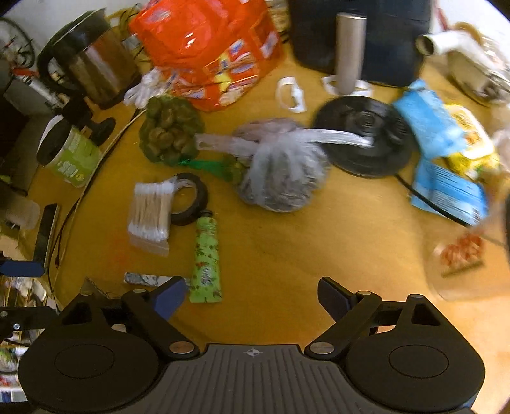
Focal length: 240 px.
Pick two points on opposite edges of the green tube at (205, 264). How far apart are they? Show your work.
Physical span: about 11.1 cm
Endpoints: (205, 210), (205, 302)
Span in pixels = 302 - 210 = 92 px
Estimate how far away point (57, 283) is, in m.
0.339
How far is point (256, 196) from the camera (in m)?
0.282
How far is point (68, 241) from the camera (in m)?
0.364
